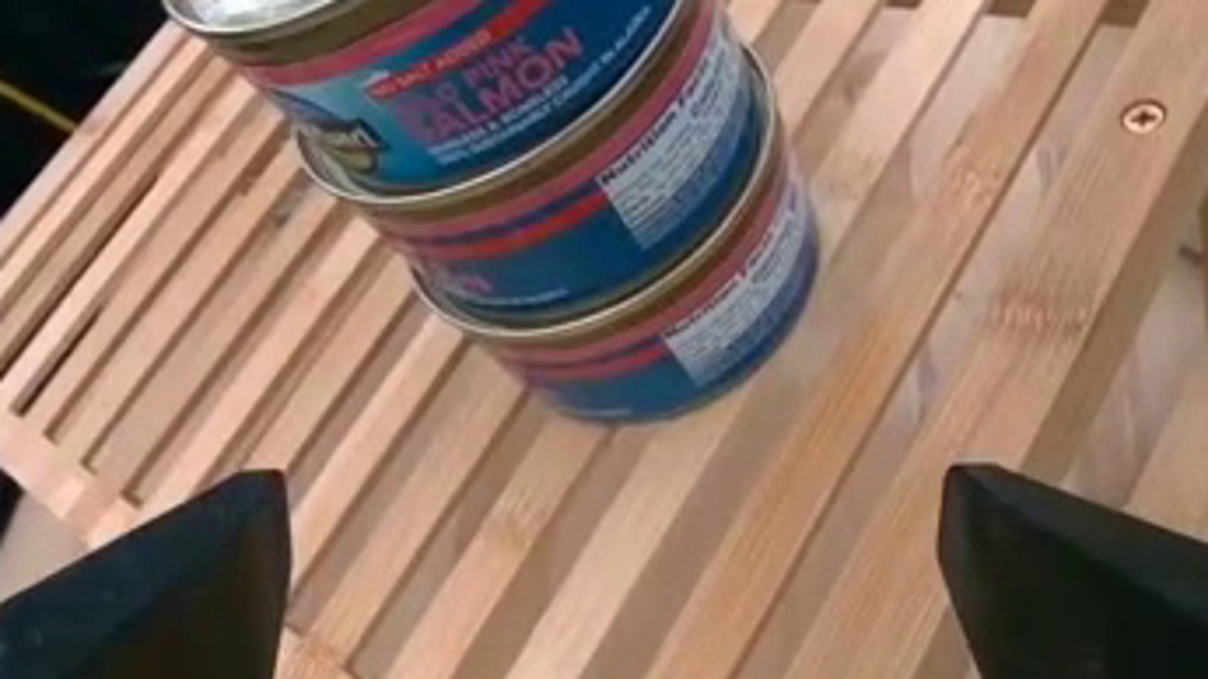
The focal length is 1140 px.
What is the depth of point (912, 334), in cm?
22.9
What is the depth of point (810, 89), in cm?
28.0
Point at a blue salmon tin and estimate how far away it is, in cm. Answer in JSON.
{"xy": [544, 236], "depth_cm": 20.3}
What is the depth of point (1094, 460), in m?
0.366
